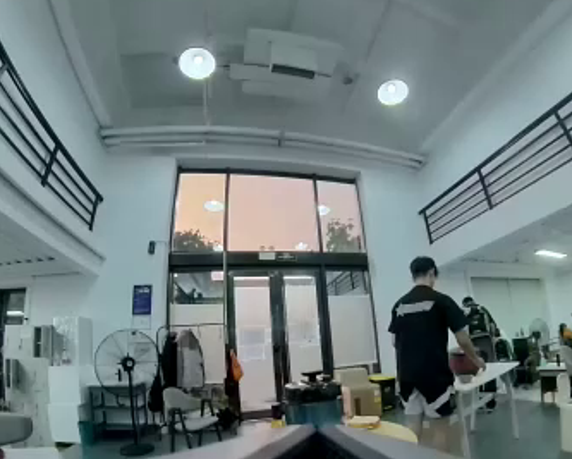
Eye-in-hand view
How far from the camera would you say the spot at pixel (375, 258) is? ~4.43 m.
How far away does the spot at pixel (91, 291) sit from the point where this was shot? ~3.44 m.
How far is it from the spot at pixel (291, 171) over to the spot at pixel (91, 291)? ~4.01 m.
